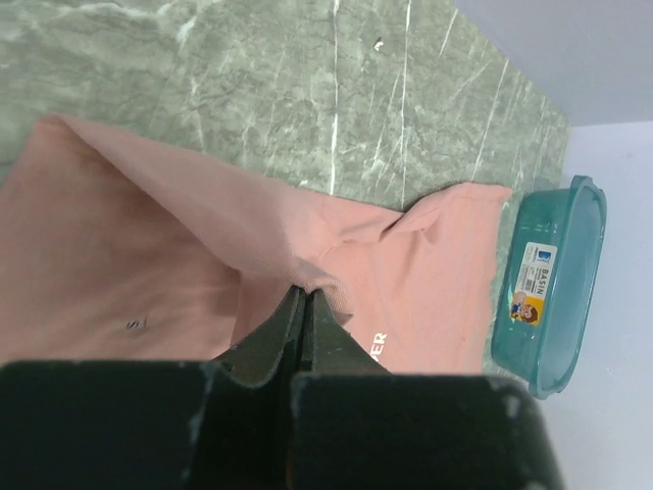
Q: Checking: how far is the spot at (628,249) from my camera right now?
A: about 73.6 cm
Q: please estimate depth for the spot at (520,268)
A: about 63.5 cm
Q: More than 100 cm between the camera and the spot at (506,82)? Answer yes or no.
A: no
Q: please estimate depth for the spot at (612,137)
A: about 76.2 cm
